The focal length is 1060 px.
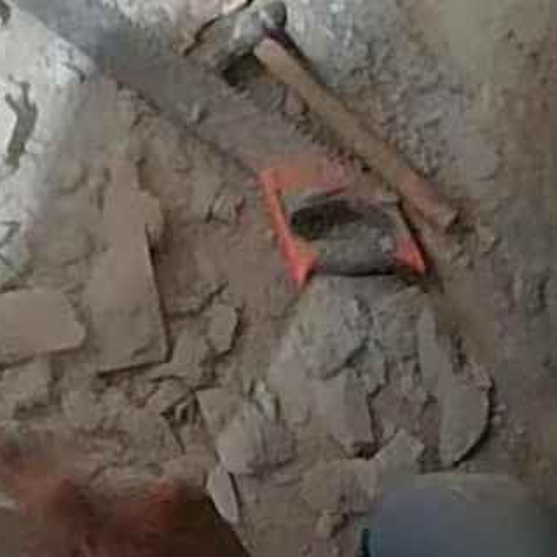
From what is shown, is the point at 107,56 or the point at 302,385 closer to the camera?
the point at 302,385

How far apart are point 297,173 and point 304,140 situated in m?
0.039

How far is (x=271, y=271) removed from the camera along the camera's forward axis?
992 mm

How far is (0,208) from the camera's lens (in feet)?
3.311

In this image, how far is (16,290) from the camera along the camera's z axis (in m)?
0.976

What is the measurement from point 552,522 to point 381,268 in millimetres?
278

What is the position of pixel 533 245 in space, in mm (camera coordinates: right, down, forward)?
(220, -28, 923)

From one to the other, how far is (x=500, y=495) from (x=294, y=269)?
0.911ft

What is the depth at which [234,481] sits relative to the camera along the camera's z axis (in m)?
0.930

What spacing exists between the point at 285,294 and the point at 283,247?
0.045 meters

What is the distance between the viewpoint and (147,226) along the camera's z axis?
100.3cm

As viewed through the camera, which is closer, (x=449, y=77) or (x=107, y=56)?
(x=449, y=77)

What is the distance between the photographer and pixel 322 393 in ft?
3.137

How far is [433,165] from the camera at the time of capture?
0.996 meters

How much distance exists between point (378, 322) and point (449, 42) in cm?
25.1

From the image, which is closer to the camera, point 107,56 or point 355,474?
point 355,474

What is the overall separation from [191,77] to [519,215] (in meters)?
0.353

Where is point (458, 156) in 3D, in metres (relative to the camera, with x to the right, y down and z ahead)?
(0.162, -0.109, 0.971)

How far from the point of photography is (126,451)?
0.929 m

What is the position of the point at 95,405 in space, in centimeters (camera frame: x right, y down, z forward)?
(-16.4, 11.3, 93.9)

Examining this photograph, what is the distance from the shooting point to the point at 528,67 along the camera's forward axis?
0.845 metres
